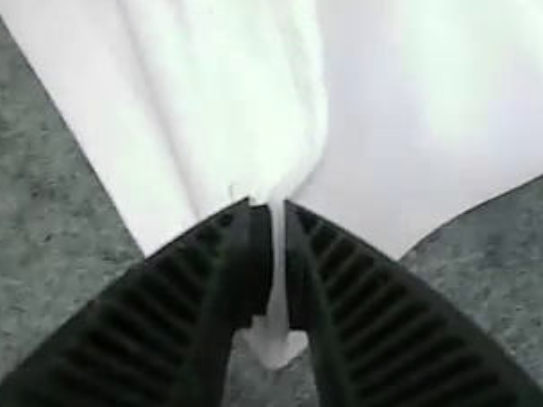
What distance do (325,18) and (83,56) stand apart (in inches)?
1.94

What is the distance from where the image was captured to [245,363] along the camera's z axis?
0.669ft

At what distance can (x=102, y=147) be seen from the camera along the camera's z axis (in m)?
0.174

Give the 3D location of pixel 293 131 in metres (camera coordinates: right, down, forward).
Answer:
(0.004, -0.015, 0.164)

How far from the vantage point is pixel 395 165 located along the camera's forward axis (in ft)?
0.558

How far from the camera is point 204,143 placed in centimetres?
16.5

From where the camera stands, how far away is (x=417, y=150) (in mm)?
169

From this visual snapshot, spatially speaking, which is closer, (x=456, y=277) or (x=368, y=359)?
(x=368, y=359)

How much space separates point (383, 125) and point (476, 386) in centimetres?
8.0

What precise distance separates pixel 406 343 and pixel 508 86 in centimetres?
8.1

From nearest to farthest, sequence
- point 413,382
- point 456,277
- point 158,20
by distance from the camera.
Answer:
point 413,382 < point 158,20 < point 456,277

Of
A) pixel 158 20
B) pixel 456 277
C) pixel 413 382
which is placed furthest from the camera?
pixel 456 277

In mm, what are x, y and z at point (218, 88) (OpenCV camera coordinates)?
(-11, -23, 161)

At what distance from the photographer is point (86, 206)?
0.608 feet

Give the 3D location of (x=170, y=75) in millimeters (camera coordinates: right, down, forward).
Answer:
(-20, -25, 160)

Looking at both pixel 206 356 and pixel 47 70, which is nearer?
pixel 206 356

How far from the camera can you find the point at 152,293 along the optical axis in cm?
11.2

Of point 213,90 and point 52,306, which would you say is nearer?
point 213,90

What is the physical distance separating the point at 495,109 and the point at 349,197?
3.6 centimetres

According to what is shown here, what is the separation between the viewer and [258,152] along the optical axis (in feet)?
0.539

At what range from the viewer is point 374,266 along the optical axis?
118 millimetres

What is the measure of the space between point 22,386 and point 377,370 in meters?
0.040
